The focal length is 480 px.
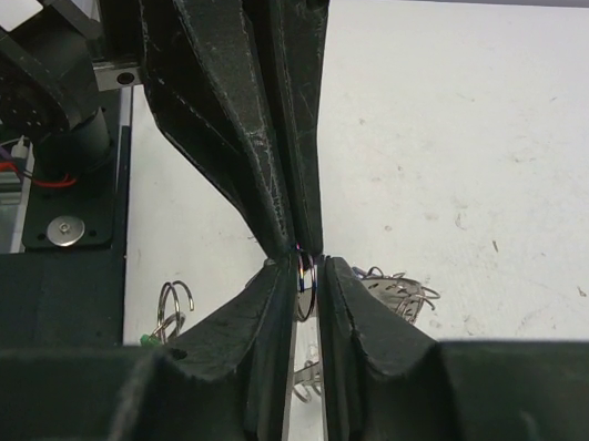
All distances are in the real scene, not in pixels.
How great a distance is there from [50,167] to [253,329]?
1.314ft

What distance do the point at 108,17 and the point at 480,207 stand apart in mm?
423

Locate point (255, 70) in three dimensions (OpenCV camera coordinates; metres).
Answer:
(-0.010, -0.041, 0.131)

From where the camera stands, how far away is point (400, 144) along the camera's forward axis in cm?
52.2

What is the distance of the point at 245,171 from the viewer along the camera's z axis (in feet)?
0.484

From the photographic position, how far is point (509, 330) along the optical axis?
0.424 metres

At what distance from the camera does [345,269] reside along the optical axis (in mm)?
128

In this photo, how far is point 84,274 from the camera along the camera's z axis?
39.9cm

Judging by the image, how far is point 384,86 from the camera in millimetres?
564

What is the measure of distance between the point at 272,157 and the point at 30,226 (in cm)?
34.6

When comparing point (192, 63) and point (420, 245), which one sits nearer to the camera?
point (192, 63)

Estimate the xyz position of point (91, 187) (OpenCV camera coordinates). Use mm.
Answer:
(-180, -29, 435)

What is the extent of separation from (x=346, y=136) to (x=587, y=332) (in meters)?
0.301

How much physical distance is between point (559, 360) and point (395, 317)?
6.2 cm

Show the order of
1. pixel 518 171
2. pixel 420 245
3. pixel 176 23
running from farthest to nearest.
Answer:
1. pixel 518 171
2. pixel 420 245
3. pixel 176 23

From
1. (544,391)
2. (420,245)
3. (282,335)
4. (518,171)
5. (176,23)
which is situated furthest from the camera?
(518,171)

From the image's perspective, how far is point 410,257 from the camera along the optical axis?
0.450m

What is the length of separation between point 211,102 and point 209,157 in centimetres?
2.0

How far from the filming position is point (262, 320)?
9.5cm

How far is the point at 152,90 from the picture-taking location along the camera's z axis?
0.162 m

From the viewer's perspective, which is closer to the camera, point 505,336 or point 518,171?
point 505,336

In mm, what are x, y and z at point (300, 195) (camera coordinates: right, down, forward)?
(2, -8, 145)

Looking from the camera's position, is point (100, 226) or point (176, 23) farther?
point (100, 226)
